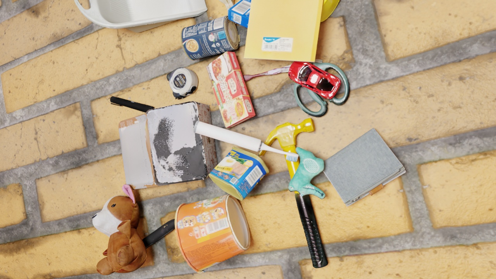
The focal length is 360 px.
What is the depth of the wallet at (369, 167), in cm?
69.1
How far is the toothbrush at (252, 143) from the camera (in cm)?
72.8
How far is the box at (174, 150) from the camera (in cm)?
83.4
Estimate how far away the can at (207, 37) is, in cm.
79.0
